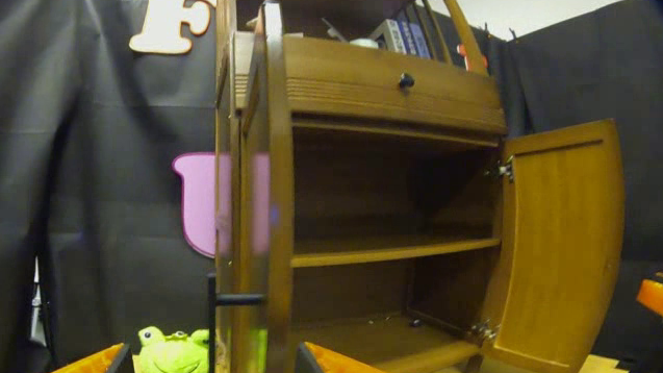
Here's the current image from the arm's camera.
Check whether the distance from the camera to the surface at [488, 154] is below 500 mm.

No

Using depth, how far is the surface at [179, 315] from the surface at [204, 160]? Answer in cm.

Approximately 45.7 cm

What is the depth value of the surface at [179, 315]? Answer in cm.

Approximately 72.0 cm

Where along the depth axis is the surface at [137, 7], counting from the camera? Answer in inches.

Approximately 28.7 in

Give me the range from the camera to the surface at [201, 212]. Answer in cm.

Approximately 76.7 cm

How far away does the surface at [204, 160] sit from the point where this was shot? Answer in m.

Approximately 0.779 m

